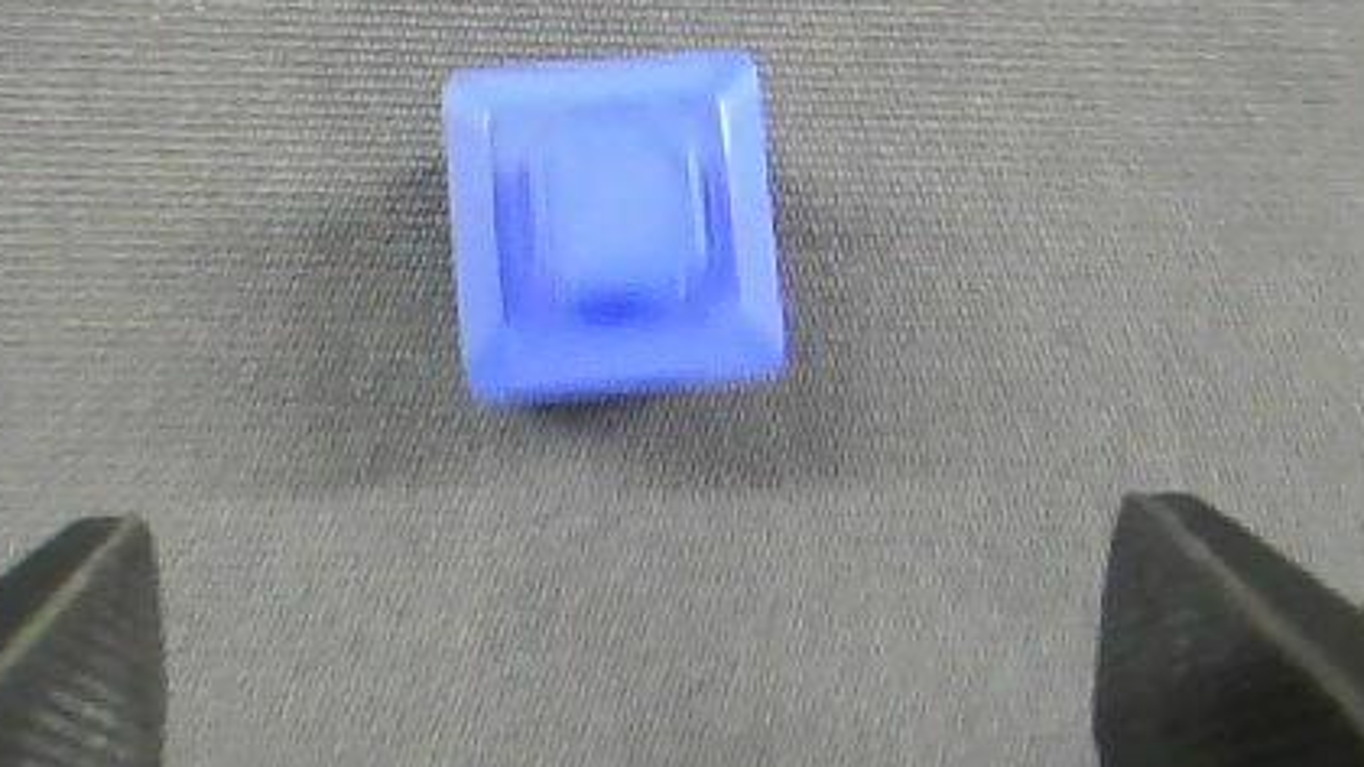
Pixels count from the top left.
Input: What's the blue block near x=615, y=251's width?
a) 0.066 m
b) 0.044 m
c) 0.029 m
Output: b)
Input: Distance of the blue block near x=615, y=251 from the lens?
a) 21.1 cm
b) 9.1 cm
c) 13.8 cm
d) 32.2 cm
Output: a)
